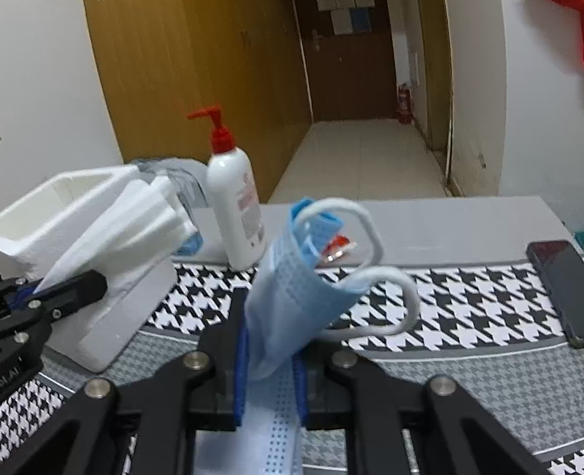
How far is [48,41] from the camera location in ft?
3.079

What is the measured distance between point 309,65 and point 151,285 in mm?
3620

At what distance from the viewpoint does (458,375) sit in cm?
23.4

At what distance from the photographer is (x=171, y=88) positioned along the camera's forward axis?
128.7 centimetres

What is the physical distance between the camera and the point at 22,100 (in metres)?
0.888

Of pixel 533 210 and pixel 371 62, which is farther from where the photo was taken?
pixel 371 62

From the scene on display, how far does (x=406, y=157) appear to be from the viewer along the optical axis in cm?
250.5

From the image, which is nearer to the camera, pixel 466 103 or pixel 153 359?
pixel 153 359

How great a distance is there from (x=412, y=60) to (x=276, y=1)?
1445 millimetres

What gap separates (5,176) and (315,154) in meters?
2.406

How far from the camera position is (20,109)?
2.933 ft

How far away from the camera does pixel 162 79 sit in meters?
1.266

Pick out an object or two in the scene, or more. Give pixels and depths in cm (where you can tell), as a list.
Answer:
- blue face mask (294, 271): 7.6 cm
- red snack packet (337, 250)
- houndstooth cloth (480, 308): 28.7 cm
- black phone (576, 293)

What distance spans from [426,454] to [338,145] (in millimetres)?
3074

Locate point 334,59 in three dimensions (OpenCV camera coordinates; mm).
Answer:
(505, -1980, 3242)

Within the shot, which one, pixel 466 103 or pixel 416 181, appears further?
pixel 416 181

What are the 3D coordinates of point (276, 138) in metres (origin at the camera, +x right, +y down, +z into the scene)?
(-0.110, -0.746, 2.380)

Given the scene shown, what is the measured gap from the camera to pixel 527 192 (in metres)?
1.099
